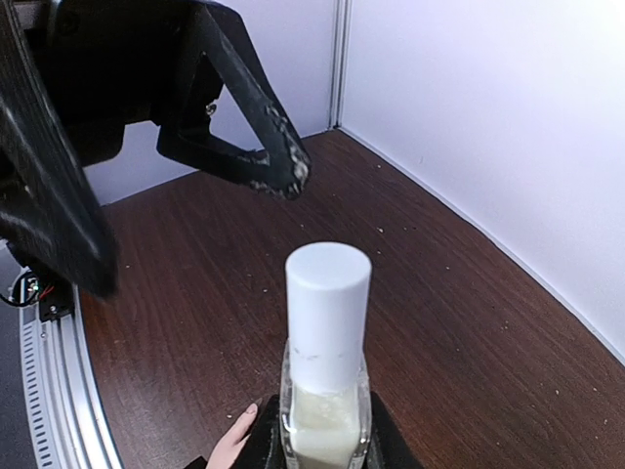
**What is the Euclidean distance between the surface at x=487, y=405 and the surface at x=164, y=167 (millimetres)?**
The straight-line distance between the surface at x=487, y=405 and the surface at x=164, y=167 is 746 millimetres.

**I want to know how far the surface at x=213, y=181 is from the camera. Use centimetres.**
The z-distance from the camera to the surface at x=213, y=181 is 68 centimetres.

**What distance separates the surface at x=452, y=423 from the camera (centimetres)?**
Along the camera's viewing axis, the surface at x=452, y=423 is 35 centimetres out.

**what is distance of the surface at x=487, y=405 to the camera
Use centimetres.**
Relative to the camera, the surface at x=487, y=405 sits at a depth of 36 centimetres.

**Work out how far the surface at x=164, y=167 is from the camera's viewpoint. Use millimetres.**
The surface at x=164, y=167 has a depth from the camera of 672 millimetres.

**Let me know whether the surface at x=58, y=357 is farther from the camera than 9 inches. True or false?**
true

